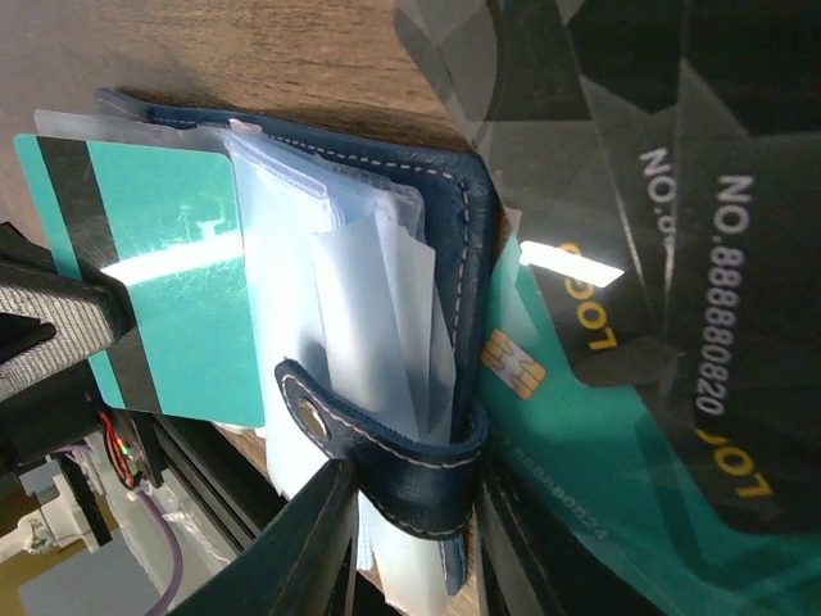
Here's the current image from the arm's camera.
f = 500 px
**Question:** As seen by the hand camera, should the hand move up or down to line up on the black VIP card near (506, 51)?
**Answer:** Up.

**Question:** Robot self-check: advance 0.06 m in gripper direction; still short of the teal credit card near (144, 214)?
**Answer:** No.

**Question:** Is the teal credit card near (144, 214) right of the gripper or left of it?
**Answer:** Left.

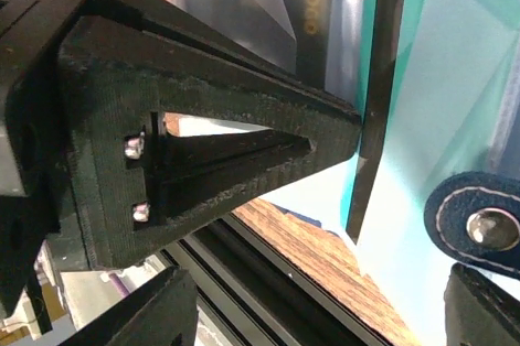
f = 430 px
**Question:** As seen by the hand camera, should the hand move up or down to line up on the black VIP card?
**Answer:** Up.

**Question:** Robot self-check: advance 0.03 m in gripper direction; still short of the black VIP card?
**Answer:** Yes.

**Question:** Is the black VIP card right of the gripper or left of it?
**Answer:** Left.

